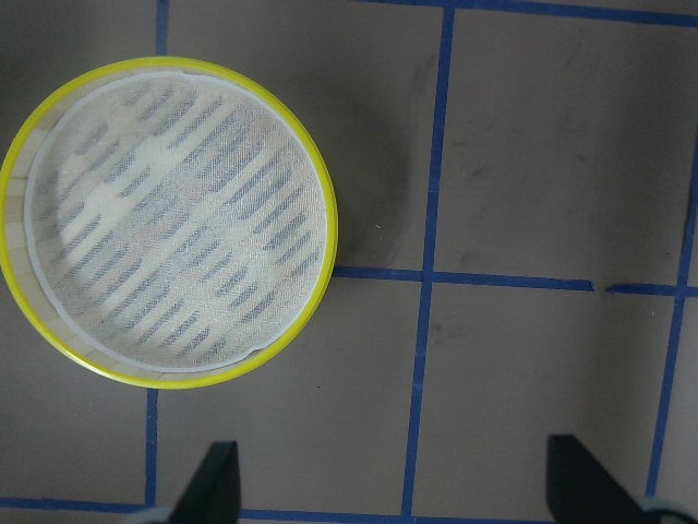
Camera distance of pixel (180, 248)? I need it in inches.
Around 14.2 inches

between pixel (51, 269) and pixel (609, 130) which is further from camera
Pixel (609, 130)

delta depth pixel (528, 48) vs pixel (37, 257)? I need it in inches.
Around 3.3 inches

Is the gap between the camera and pixel (419, 376) smaller than 8.1 inches?
No

What depth would a depth sensor at the camera report for pixel (135, 479)? I need it in inches.
Around 18.6 inches

